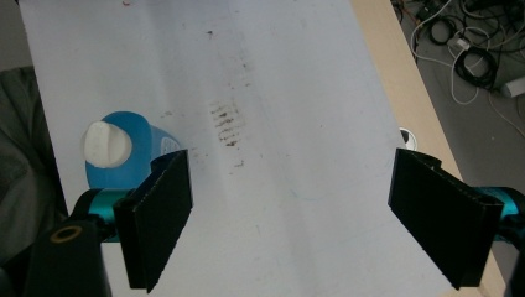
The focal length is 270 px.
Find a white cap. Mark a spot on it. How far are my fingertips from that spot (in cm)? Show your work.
Where the fingertips would meet: at (283, 163), depth: about 11.2 cm
White cap: at (107, 141), depth: about 19.3 cm
Forward = object depth - fingertip depth = 19.3 - 11.2 = 8.1 cm
Right of the fingertips: about -12.0 cm
Down from the fingertips: about -1.1 cm
Distance = sqrt(forward^2 + right^2 + down^2) = sqrt(8.1^2 + (-12.0)^2 + (-1.1)^2) = 14.5 cm
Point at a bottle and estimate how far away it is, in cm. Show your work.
Pixel: (123, 142)
Edges: (88, 179), (148, 124)
Apparent span = sqrt((148 - 88)^2 + (179 - 124)^2) = 81 px
Actual span: about 6.6 cm
Depth = focal length * actual span / apparent span = 270 * 6.6 / 81 = 22.0 cm
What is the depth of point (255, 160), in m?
0.403
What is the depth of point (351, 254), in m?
0.401
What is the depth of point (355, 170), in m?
0.420
